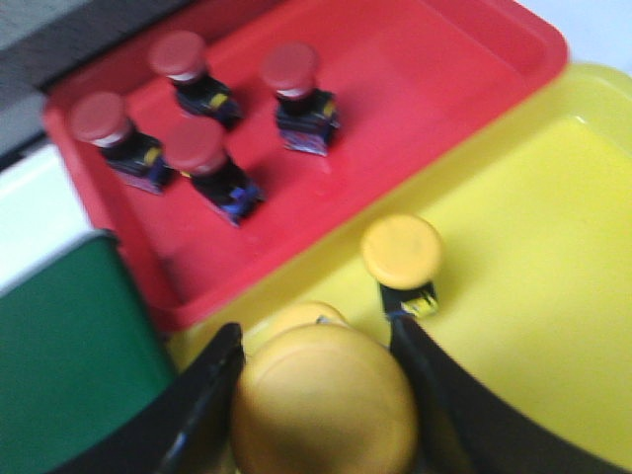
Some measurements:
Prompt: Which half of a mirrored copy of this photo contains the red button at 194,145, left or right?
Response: right

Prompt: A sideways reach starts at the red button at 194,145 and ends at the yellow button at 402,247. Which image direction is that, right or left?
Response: right

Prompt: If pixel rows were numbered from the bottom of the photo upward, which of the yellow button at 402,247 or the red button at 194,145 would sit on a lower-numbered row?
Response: the yellow button

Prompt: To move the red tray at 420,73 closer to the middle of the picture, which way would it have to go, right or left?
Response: left

